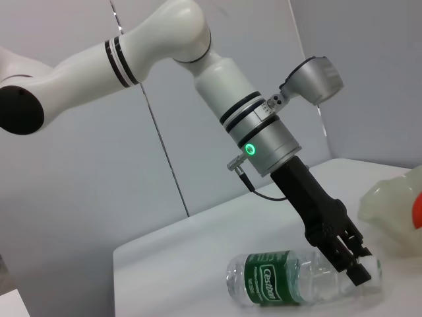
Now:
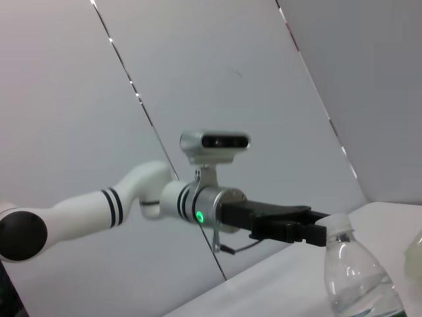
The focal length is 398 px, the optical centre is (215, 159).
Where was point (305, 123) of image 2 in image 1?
[284, 74]
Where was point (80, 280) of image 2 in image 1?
[45, 201]
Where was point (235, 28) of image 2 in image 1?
out of view
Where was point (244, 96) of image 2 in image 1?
[227, 38]
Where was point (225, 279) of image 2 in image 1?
[187, 215]
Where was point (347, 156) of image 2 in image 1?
[320, 111]
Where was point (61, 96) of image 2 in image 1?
[37, 10]
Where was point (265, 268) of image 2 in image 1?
[228, 208]
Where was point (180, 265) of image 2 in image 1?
[146, 198]
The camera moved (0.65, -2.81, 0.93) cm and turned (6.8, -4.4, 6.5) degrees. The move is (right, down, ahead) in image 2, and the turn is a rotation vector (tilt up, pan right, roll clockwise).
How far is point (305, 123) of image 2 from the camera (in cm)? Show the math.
In image 1: (284, 74)
Lens distortion: small
With the camera's turn undone = (284, 74) rotated by (-6.8, 4.4, -6.5) degrees = (307, 112)
Parallax in y = 112 - 123 = -11 px
Pixels from centre = 112 - 159 = -47 px
Depth = (focal length * move down - pixels from centre * move ahead) / parallax = (398 * (-2.81) - (-47) * 0.93) / (-11) = (-1118.38 - (-43.71)) / (-11) = -1074.67 / (-11) = 97.7 cm
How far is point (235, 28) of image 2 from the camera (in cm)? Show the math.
In image 1: out of view, so can't triangulate
Estimated depth: about 95.7 cm
